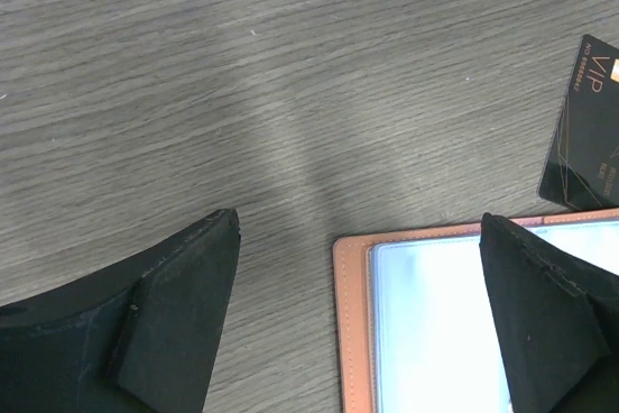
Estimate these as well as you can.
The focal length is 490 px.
Operator: After a left-right flip of the image, is the glossy credit card at x=596, y=150 to the right or left of the salmon-tan folding leather-look wallet at x=354, y=249?
Robot: Left.
Operator: To blur out the glossy credit card at x=596, y=150 for privacy, which half of the image should I blur, left or right?
Robot: Right.
